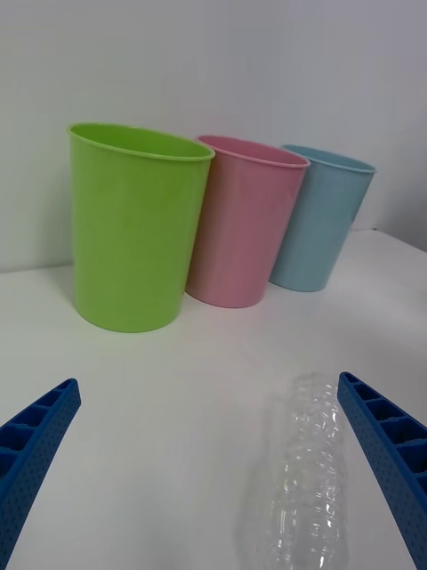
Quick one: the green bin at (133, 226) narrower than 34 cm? yes
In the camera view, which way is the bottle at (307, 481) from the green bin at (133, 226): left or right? right
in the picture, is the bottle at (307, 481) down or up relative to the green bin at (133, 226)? down
